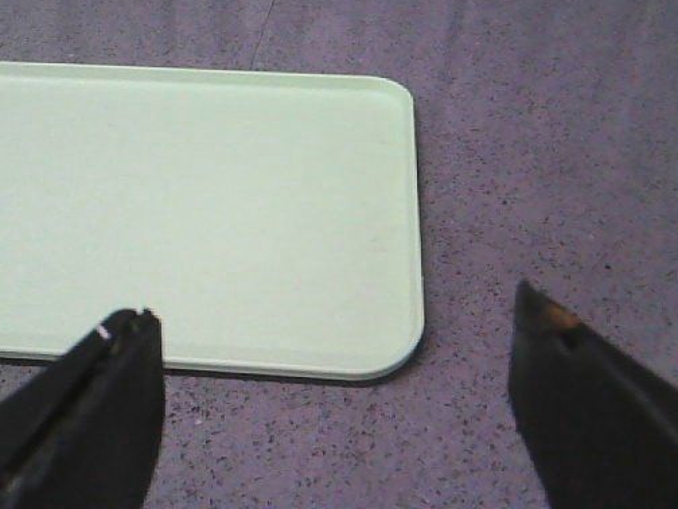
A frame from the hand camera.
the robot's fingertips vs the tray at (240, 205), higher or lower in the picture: Lower.
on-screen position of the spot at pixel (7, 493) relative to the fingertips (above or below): Below.
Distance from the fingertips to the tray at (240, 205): 29 centimeters.
